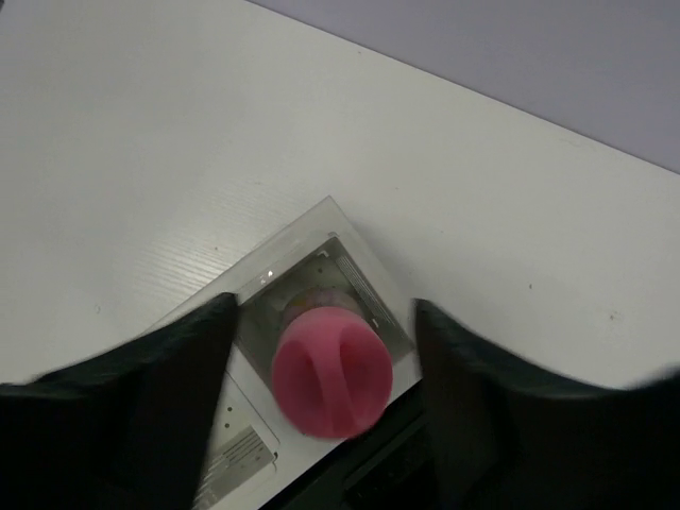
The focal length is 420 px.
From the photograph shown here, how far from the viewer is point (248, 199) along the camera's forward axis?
345 mm

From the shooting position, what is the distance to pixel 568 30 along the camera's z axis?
0.376m

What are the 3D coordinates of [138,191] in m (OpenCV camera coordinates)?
(-0.164, -0.055, 0.337)

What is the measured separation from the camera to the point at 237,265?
216 millimetres

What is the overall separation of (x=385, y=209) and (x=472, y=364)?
278 millimetres

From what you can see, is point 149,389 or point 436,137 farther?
point 436,137

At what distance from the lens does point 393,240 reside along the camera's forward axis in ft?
1.165

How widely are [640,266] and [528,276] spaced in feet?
0.355

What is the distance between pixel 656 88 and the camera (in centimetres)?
37.8

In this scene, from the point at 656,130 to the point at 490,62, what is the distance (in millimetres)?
165

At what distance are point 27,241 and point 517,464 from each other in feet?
1.262

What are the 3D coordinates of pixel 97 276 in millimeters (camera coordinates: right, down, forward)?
(-194, 14, 331)

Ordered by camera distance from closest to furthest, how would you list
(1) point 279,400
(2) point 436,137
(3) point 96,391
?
(3) point 96,391 < (1) point 279,400 < (2) point 436,137

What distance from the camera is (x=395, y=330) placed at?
228mm

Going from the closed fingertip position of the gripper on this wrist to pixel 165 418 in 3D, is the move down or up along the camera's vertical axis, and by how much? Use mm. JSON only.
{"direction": "down", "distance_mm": 18}

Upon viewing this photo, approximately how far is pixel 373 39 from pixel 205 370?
33.4 centimetres

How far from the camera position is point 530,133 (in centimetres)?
37.1

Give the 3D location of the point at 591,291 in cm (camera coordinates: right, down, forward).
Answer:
(22.4, 2.9, 37.0)

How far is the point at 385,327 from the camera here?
8.97 inches

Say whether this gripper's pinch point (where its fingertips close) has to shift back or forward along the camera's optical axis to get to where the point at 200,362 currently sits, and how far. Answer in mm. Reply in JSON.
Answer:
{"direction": "back", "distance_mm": 38}

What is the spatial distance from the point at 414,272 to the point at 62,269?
0.286 meters

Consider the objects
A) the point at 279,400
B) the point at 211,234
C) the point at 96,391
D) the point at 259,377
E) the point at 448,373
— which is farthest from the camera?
the point at 211,234

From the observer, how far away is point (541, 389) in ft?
0.221

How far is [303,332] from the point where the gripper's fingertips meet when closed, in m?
0.032

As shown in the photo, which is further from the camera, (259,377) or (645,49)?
(645,49)

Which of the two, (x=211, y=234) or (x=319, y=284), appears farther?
(x=211, y=234)

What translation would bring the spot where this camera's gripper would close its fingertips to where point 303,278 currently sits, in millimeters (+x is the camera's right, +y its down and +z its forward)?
(-14, -6, 76)
